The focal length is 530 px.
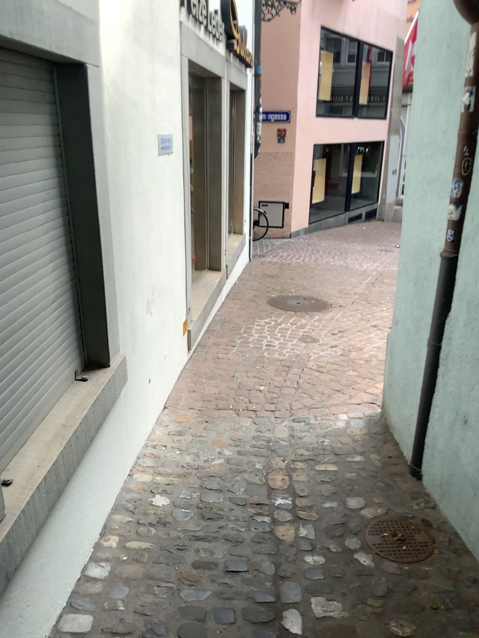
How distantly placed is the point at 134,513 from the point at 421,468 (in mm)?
1361

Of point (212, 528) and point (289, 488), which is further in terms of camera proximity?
point (289, 488)

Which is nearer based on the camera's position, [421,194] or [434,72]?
[434,72]

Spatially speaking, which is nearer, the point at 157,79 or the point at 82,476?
the point at 82,476

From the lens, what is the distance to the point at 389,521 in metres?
2.30

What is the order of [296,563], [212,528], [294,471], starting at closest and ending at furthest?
[296,563] < [212,528] < [294,471]

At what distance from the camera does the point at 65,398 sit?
1.94m

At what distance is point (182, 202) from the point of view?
365 cm

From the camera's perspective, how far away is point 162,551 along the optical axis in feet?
6.84

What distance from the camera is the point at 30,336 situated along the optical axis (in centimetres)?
166

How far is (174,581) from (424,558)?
971 mm

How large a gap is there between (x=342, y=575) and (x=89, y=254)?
156cm

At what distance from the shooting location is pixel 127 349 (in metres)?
2.49

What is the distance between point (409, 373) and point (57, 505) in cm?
190

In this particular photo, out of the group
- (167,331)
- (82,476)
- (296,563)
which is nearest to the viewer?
(82,476)

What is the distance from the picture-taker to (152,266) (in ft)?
9.31

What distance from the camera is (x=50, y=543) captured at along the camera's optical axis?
162 cm

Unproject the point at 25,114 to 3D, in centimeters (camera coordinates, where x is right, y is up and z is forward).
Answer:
(-63, 59, 158)

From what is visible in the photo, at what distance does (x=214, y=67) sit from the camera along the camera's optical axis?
4.44m

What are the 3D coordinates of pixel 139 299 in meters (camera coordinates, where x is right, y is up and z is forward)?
(-0.48, 0.06, 2.60)

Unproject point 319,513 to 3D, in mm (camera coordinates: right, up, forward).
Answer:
(359, -895, 2355)

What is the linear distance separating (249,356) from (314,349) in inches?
22.8

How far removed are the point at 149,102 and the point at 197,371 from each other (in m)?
1.97
